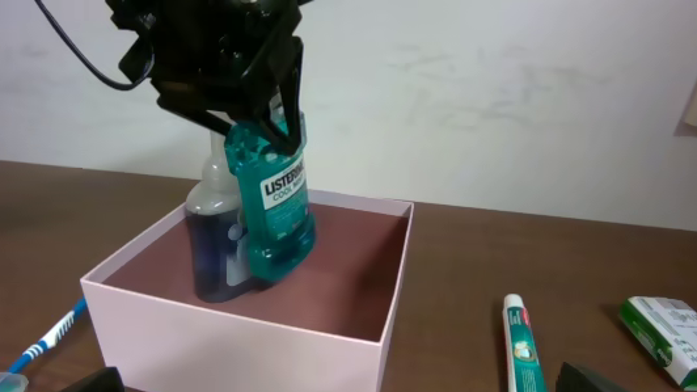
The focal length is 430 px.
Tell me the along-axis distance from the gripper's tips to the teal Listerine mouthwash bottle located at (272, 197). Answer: around 24.1cm
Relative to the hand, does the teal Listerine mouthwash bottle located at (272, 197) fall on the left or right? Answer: left
